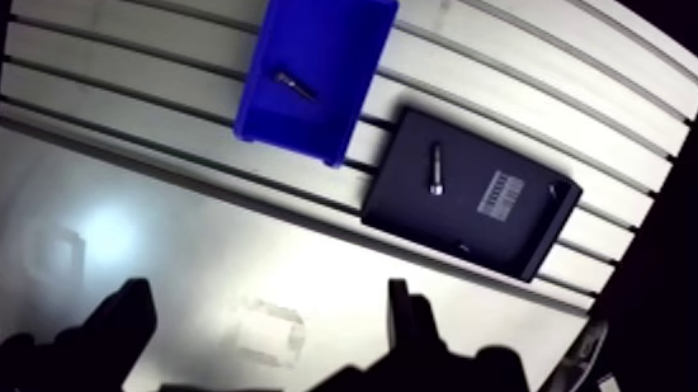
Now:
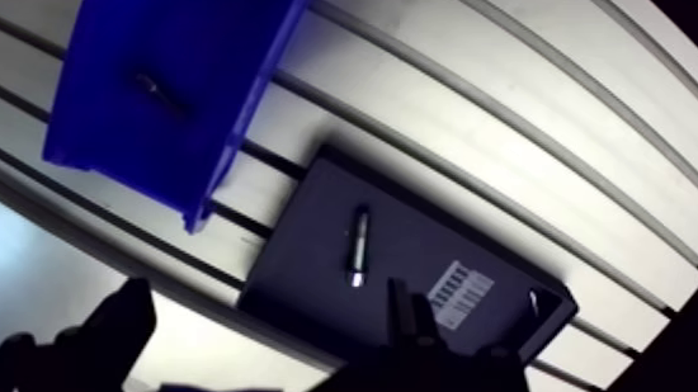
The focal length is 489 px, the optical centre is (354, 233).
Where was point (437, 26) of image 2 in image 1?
[464, 24]
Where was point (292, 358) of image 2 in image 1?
[398, 258]
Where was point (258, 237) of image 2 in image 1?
[368, 175]
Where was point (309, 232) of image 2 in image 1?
[403, 165]
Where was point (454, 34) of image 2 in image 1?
[476, 28]
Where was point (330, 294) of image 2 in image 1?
[420, 204]
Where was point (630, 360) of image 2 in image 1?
[632, 235]
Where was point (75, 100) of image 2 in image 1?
[251, 92]
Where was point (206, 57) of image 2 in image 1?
[324, 60]
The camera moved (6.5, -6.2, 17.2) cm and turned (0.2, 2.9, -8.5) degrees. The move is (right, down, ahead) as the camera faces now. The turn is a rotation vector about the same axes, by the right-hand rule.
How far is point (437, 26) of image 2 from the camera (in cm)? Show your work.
In image 1: (464, 24)
Lens distortion: too large to triangulate
Depth by eye ≈ 26.7 cm
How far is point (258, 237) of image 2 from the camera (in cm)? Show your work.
In image 1: (368, 175)
Lens distortion: small
Without the rotation = (368, 175) rotated by (-0.2, -2.9, 8.5) degrees = (352, 178)
Disparity in x = 352 - 258 = 94 px
Pixels from centre = 352 - 354 = -2 px
Depth = (focal length * move right - pixels from centre * move ahead) / disparity = (489 * 6.5 - (-2) * 17.2) / 94 = (3178.5 - (-34.4)) / 94 = 3212.9 / 94 = 34.2 cm
